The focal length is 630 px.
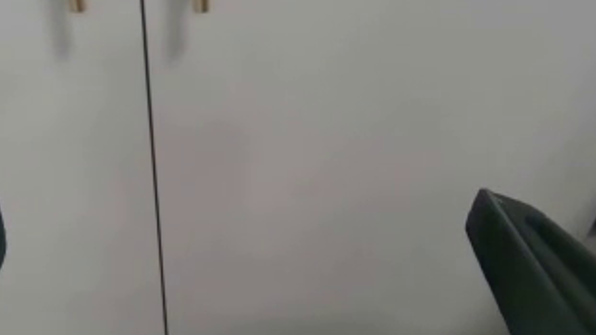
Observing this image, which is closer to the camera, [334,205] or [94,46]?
[94,46]

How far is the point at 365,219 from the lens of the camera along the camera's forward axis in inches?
23.86

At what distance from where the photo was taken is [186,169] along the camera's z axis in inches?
21.17

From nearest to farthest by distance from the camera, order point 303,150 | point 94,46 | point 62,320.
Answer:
point 94,46 → point 303,150 → point 62,320

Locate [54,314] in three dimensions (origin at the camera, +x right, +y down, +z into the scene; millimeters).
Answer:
(-261, 156, 631)

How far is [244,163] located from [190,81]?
0.092 m

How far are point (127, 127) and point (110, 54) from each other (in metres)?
0.065

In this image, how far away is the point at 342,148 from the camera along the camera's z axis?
1.805 feet

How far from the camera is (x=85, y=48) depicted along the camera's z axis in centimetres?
45.6

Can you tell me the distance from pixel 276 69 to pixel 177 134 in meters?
0.097

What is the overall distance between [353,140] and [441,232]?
0.151 m

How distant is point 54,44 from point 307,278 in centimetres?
33.9

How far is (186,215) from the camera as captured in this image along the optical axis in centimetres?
57.1

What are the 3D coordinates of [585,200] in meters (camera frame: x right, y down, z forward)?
(0.261, 0.033, 0.630)

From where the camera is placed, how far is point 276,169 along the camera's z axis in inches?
21.76

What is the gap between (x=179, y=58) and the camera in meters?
0.473

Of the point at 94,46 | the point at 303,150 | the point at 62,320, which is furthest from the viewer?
the point at 62,320

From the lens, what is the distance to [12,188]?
52.1 centimetres

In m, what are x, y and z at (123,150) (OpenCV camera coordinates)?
(-0.147, -0.015, 0.516)

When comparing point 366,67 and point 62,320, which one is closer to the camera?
point 366,67

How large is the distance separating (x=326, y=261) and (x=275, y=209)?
9.2 cm

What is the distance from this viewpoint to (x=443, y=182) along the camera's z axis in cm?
59.0
